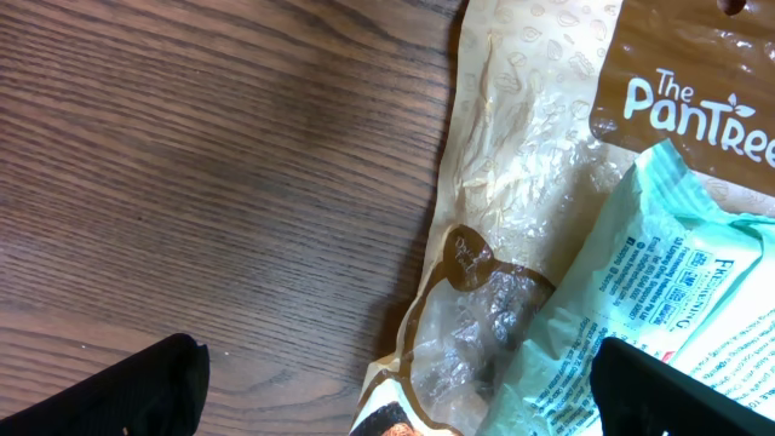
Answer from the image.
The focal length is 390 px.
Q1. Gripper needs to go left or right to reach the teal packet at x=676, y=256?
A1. The teal packet at x=676, y=256? right.

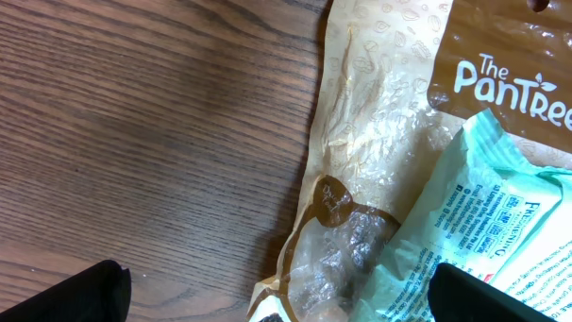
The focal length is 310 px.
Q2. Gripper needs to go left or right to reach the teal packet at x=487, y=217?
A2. The teal packet at x=487, y=217? right.

